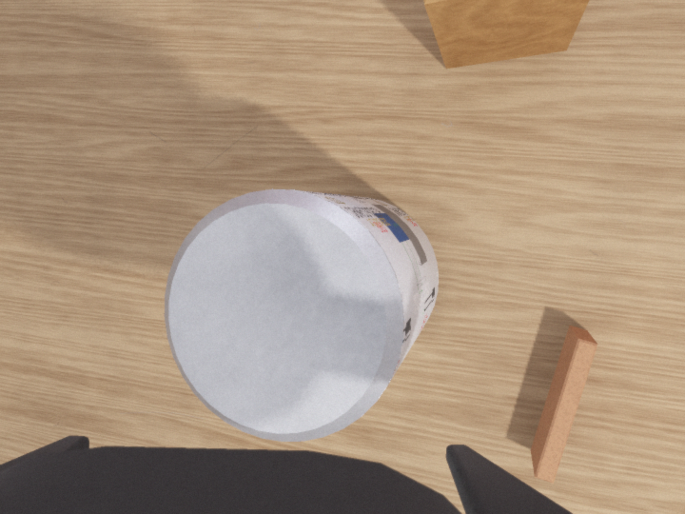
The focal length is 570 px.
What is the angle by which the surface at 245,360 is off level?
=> 0 degrees
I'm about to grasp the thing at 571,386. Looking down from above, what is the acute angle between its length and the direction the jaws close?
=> 77 degrees
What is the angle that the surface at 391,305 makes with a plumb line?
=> 45 degrees
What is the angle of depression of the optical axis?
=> 74 degrees
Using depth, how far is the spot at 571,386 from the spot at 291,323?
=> 12.3 centimetres
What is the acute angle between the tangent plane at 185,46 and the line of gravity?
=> 90 degrees
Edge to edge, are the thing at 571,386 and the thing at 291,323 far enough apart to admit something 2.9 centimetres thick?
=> yes
